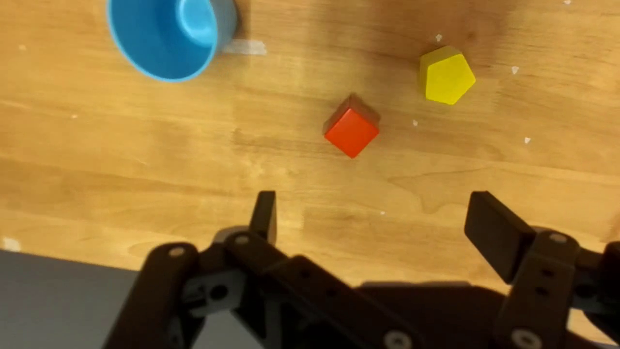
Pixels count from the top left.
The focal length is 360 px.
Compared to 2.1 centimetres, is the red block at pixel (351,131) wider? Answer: yes
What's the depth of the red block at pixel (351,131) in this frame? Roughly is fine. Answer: 31 centimetres
